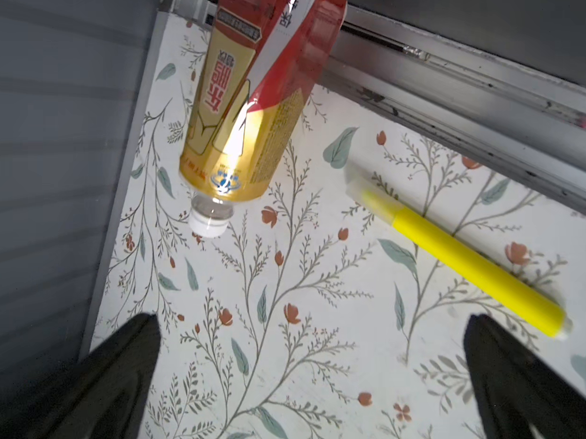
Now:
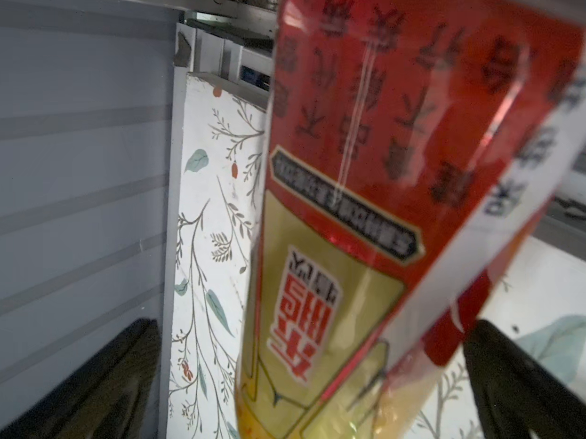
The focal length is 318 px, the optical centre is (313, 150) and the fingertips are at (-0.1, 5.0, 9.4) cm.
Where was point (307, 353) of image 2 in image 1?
[219, 95]
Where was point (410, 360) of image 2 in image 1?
[259, 94]
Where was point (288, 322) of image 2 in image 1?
[214, 84]
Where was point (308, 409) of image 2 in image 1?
[216, 126]
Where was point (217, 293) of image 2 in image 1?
[167, 168]
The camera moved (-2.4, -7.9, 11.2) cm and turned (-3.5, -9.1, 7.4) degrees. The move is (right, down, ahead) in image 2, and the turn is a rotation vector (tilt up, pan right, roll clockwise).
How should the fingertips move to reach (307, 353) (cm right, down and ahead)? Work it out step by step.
Match in image 1: (219, 95)
Lens distortion: small, but non-square pixels can throw off triangulation
Depth: about 7.7 cm
Right of the camera: about -0.1 cm
Down from the camera: about 4.6 cm
From the fingertips = (right, down, depth) - fingertips = (-0.1, 4.6, 7.7) - (-0.1, 5.0, 9.4) = (0.0, -0.4, -1.7) cm
Is that point where the fingertips would close? maybe
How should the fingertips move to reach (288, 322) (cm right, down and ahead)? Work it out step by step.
Match in image 1: (214, 84)
Lens distortion: small, but non-square pixels can throw off triangulation
Depth: about 7.8 cm
Right of the camera: about -0.6 cm
Down from the camera: about 4.0 cm
From the fingertips = (right, down, depth) - fingertips = (-0.6, 4.0, 7.8) - (-0.1, 5.0, 9.4) = (-0.5, -1.0, -1.6) cm
Is that point where the fingertips would close? maybe
